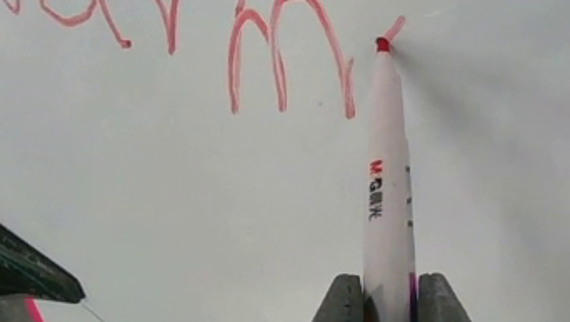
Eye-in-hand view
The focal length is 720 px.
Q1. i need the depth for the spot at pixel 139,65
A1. 0.230 metres

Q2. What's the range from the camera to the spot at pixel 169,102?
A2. 0.235 metres

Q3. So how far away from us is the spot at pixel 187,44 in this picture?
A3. 0.216 metres

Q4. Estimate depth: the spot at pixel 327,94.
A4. 0.202 metres

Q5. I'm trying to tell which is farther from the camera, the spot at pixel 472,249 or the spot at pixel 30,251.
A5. the spot at pixel 30,251

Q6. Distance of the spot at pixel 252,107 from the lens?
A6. 0.219 metres

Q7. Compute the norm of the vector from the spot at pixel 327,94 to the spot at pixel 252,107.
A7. 0.027 metres

